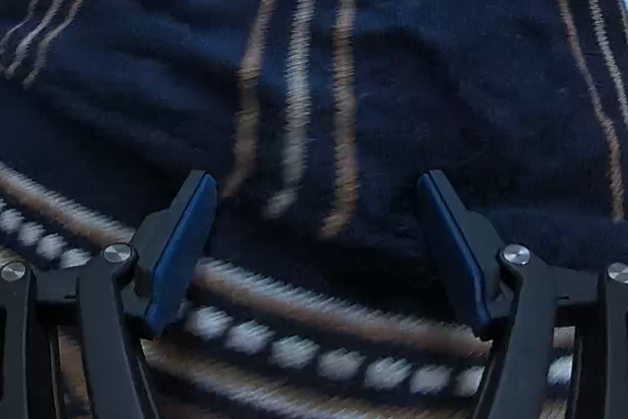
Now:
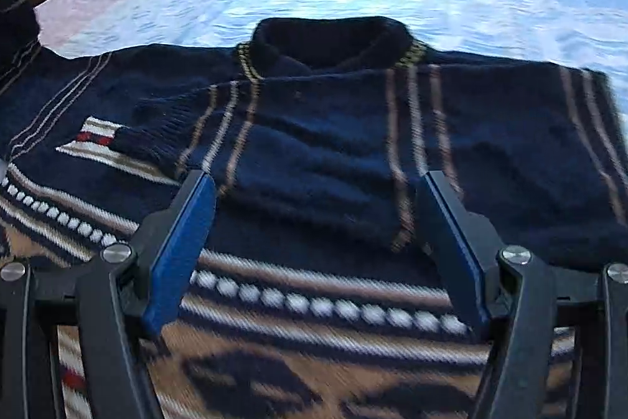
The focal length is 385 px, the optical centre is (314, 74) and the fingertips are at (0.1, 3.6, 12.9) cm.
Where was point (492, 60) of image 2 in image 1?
out of view
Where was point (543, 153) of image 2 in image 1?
[505, 63]
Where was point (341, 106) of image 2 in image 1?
out of view
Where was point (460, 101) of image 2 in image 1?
out of view
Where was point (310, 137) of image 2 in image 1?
[151, 1]
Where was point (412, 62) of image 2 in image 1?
out of view
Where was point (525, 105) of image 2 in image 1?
out of view
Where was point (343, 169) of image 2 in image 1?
[178, 52]
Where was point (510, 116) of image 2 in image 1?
out of view
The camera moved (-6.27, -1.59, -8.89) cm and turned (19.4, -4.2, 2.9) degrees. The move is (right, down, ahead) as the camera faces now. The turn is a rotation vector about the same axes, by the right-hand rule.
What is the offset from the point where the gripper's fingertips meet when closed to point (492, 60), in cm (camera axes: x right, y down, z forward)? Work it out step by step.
In image 1: out of view, so can't triangulate
Depth ~ 30.0 cm
Right of the camera ~ 15.1 cm
Down from the camera ~ -1.2 cm
Offset = (right, down, depth) - fingertips = (15.1, -1.2, 30.0) - (0.1, 3.6, 12.9) = (15.0, -4.8, 17.1) cm
Is that point where the fingertips would close? no
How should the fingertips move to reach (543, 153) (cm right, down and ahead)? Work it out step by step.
In image 1: (505, 63)
Lens distortion: too large to triangulate
Depth ~ 21.3 cm
Right of the camera ~ 14.8 cm
Down from the camera ~ 5.1 cm
Offset = (right, down, depth) - fingertips = (14.8, 5.1, 21.3) - (0.1, 3.6, 12.9) = (14.7, 1.5, 8.4) cm
Is that point where the fingertips would close? no
